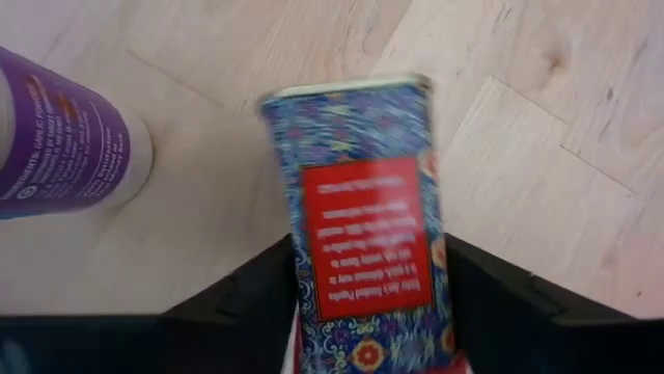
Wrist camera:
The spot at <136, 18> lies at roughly fourteen centimetres from the camera.
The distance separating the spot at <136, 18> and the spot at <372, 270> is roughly fourteen centimetres.
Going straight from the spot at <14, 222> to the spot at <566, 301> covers nineteen centimetres.
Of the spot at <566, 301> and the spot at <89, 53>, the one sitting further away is the spot at <89, 53>.
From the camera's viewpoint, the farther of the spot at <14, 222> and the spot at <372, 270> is the spot at <14, 222>.
